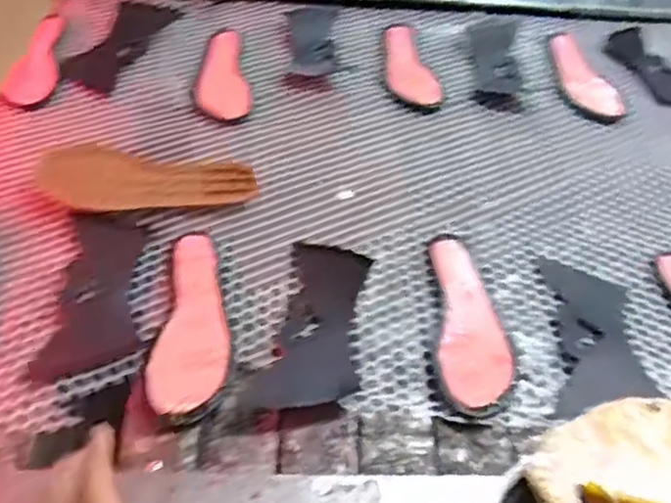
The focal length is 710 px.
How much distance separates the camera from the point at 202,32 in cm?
103.2

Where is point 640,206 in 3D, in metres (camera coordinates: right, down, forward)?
(0.361, -0.053, 0.842)

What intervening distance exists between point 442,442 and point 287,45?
65.3 centimetres

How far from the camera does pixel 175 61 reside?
977 mm

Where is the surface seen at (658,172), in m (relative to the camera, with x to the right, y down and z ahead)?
(0.413, -0.101, 0.908)

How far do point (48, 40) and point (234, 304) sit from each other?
53.6cm

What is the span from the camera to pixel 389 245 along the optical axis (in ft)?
2.527

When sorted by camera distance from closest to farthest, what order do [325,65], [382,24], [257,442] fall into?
[257,442], [325,65], [382,24]

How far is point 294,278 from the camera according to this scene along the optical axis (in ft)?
2.386

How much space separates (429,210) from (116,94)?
442 mm

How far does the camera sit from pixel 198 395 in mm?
609

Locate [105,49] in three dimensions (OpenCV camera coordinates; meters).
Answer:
(-0.319, -0.280, 0.985)

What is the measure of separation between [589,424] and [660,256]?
13.54 inches

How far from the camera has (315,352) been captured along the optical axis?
0.660m

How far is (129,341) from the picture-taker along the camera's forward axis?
67.0 cm

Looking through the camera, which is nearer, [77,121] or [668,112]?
[77,121]

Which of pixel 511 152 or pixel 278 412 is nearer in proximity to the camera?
pixel 278 412

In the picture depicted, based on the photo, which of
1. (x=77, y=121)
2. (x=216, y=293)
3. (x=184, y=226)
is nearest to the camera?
(x=216, y=293)

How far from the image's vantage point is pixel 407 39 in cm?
107.0

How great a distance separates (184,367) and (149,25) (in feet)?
2.000

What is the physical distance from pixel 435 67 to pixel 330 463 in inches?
24.86

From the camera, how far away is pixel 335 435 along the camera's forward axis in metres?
0.600

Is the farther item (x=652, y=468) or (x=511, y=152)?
(x=511, y=152)
